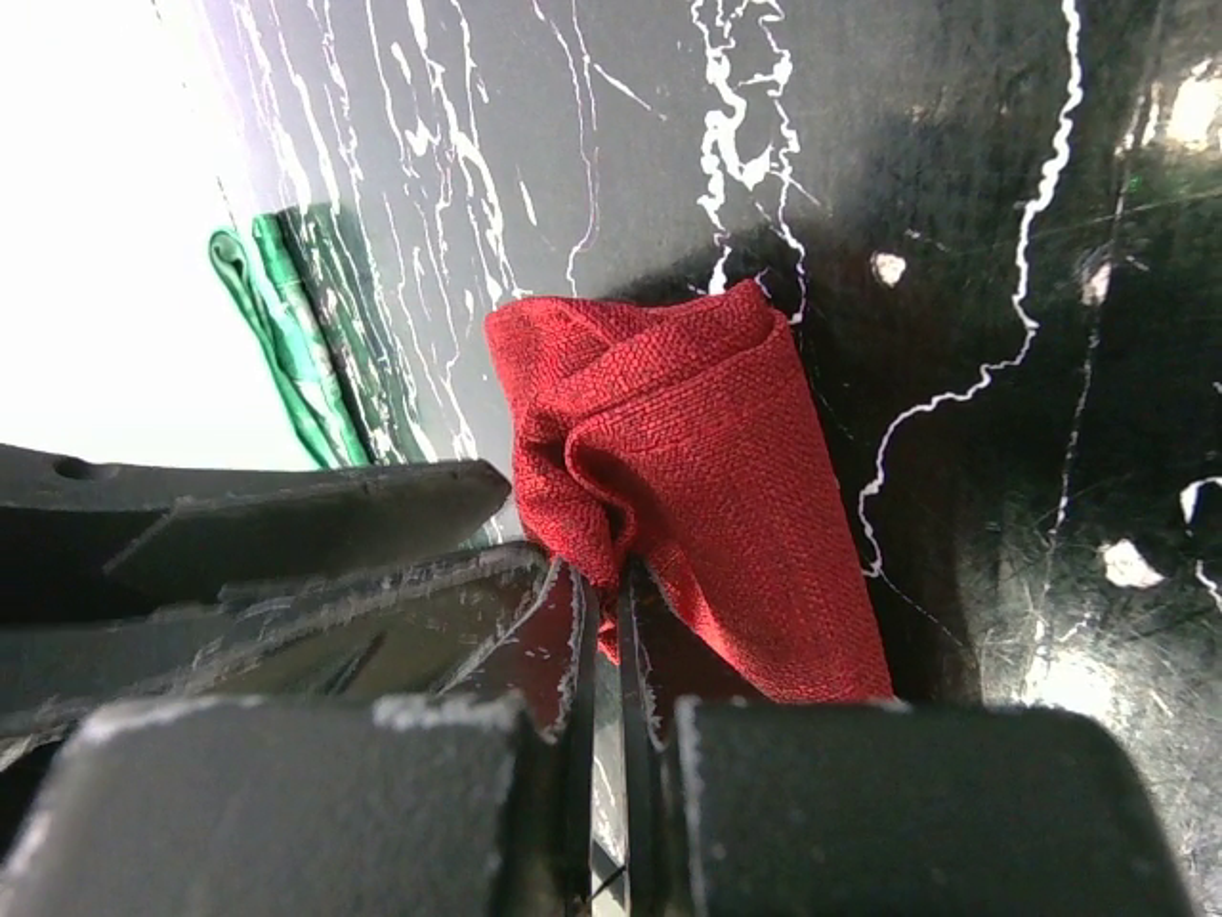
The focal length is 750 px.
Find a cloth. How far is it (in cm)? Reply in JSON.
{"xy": [669, 438], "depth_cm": 11.0}
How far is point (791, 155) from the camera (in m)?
0.110
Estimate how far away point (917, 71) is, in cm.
9.0
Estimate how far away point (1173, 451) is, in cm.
8.3
